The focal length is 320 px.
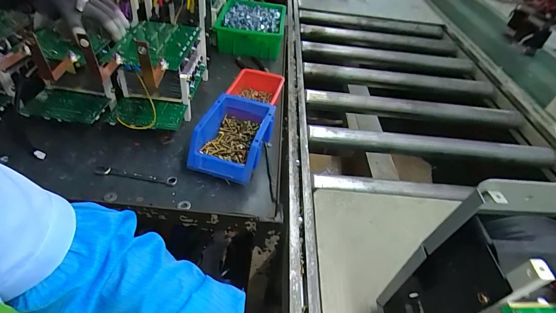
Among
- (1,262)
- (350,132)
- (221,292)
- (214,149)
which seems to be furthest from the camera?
(350,132)

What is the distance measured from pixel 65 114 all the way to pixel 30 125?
6.7 cm

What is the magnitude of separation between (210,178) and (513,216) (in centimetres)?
39.4

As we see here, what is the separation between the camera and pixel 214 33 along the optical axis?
814mm

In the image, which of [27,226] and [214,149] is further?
[214,149]

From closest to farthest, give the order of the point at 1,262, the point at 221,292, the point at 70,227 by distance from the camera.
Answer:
the point at 1,262, the point at 70,227, the point at 221,292

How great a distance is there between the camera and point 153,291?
0.277 metres

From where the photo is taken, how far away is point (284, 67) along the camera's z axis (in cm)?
88.1

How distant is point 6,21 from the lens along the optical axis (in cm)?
56.5

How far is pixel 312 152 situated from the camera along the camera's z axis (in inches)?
48.51

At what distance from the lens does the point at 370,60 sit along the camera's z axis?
1078mm

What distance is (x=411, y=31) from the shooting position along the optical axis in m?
1.173

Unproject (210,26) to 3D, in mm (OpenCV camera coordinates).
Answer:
(-174, -337, 816)

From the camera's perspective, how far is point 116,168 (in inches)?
20.55

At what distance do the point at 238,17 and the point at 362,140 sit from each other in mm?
456

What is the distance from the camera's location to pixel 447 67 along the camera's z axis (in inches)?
41.14

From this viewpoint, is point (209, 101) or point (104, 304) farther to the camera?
point (209, 101)

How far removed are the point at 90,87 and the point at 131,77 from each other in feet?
0.282

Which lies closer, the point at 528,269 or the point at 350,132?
the point at 528,269

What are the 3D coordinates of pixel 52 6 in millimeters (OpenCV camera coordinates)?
(-383, -255, 535)

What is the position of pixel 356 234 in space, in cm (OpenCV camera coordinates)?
(12.1, 12.0, 48.7)

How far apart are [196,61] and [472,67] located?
2.904 feet

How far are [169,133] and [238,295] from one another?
14.03 inches
